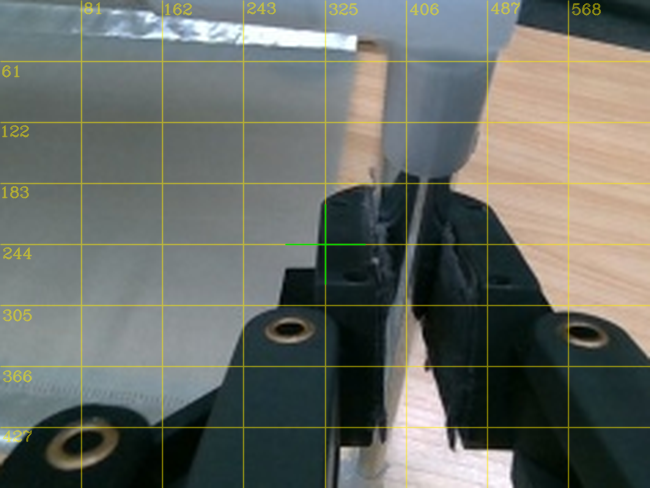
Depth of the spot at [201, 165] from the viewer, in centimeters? The spot at [201, 165] is at a depth of 30.1cm.
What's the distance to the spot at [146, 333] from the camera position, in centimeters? The camera sees the spot at [146, 333] at a depth of 24.7cm.
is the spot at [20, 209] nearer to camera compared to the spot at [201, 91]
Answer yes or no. Yes.
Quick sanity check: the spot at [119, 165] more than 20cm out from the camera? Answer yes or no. Yes.
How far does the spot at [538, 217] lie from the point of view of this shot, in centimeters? The camera is separated from the spot at [538, 217] by 28.0cm.
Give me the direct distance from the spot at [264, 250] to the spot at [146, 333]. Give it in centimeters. The real-world distance between the spot at [264, 250] and the spot at [146, 333] is approximately 6.1cm.
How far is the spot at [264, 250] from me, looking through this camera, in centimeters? The camera's distance to the spot at [264, 250] comes out to 27.0cm.
